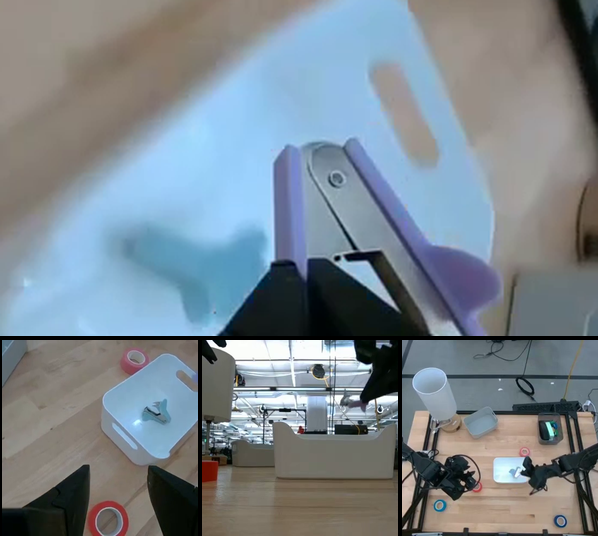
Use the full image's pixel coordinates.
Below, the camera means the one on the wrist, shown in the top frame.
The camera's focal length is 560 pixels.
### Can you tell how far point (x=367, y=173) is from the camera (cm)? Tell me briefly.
The range from the camera to point (x=367, y=173) is 12.7 cm.

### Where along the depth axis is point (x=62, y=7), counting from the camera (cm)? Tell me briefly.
The distance from the camera to point (x=62, y=7) is 20.7 cm.

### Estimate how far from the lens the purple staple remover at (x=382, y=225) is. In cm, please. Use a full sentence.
Seen from the camera, the purple staple remover at (x=382, y=225) lies at a depth of 12.1 cm.

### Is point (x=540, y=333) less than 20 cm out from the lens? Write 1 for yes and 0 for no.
0

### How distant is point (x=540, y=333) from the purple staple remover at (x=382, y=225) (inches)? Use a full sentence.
The Euclidean distance from the purple staple remover at (x=382, y=225) to point (x=540, y=333) measures 14.0 in.

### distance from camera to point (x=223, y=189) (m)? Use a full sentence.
From the viewpoint of this photo, point (x=223, y=189) is 0.252 m away.

